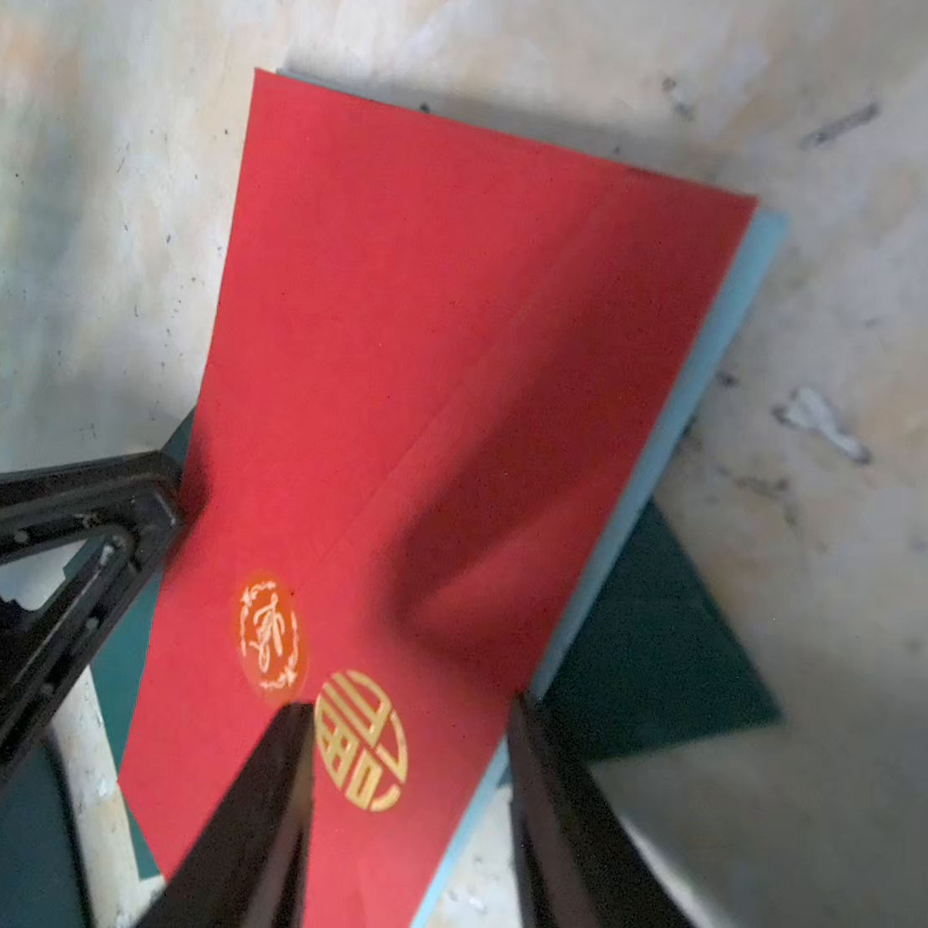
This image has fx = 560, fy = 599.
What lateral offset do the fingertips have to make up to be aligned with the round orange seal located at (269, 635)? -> 1 in left.
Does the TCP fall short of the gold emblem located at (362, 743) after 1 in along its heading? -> No.
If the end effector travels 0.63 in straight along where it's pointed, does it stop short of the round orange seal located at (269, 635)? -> Yes.
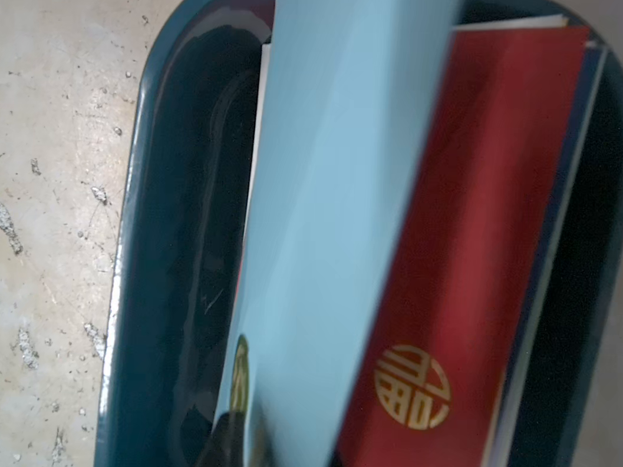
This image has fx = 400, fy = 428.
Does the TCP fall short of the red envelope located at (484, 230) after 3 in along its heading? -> No.
